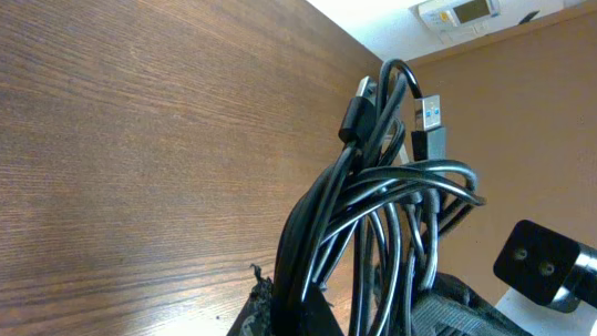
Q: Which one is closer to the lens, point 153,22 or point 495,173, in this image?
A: point 153,22
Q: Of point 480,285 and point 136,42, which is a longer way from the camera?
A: point 480,285
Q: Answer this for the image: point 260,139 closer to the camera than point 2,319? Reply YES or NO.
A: NO
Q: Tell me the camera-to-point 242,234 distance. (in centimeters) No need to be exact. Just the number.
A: 40
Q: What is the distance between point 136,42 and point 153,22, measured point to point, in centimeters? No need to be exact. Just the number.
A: 3
